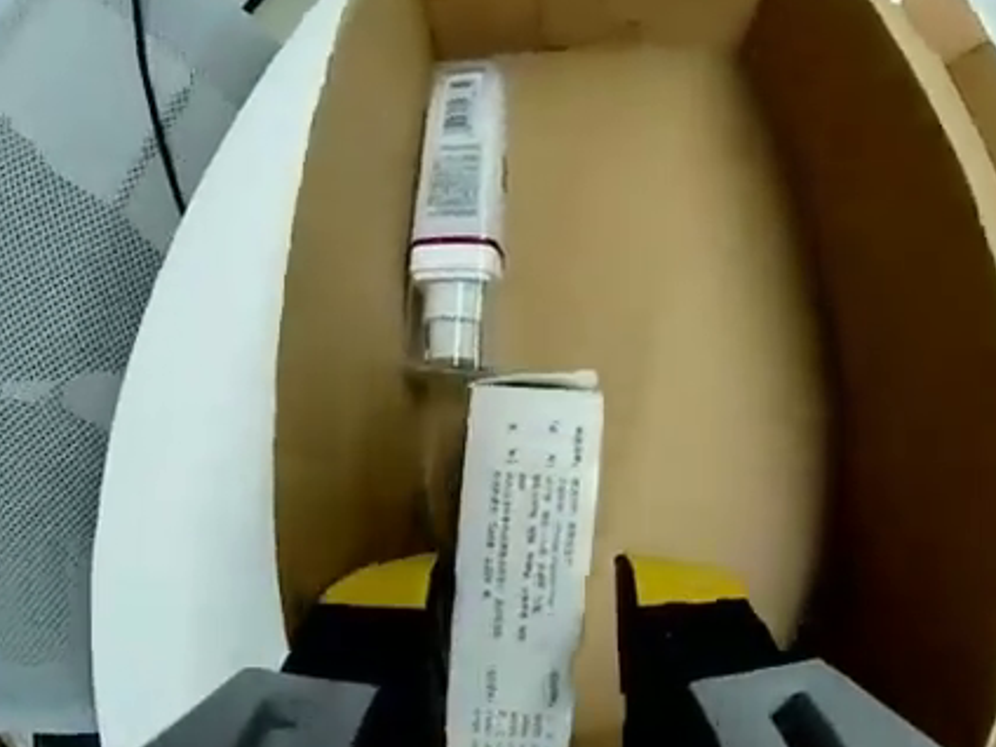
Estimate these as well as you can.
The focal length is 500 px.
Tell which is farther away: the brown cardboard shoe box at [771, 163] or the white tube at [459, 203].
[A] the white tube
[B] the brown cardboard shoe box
[B]
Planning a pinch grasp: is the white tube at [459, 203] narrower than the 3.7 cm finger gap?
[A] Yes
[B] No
[A]
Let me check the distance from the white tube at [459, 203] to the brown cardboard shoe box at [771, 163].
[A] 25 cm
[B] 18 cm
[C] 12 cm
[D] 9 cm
[C]
